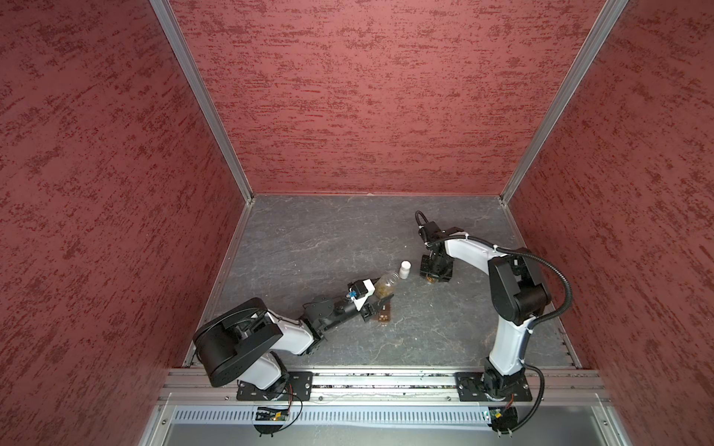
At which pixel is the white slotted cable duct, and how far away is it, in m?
(478, 414), 0.723 m
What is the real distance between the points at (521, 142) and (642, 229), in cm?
51.5
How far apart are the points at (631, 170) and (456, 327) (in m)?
0.635
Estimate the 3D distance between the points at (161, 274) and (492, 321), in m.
1.009
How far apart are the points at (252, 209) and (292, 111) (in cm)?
49.8
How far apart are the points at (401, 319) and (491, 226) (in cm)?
56.4
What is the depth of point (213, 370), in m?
0.433
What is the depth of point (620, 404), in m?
0.714
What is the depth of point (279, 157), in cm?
111.7
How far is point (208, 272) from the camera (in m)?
0.976
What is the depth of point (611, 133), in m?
0.735
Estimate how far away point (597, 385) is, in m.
0.778
